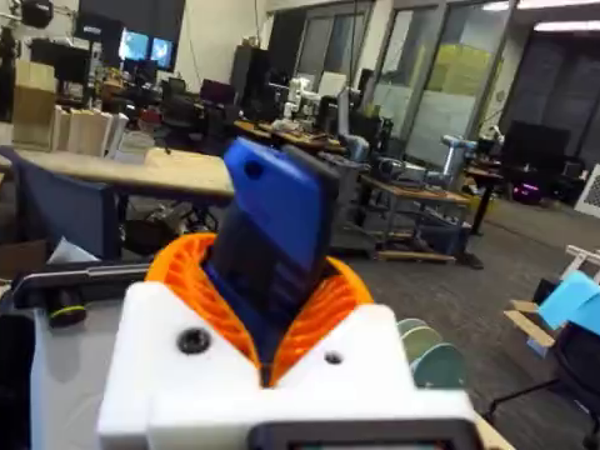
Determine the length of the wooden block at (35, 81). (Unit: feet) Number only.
1.2
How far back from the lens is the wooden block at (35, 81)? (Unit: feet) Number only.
6.2
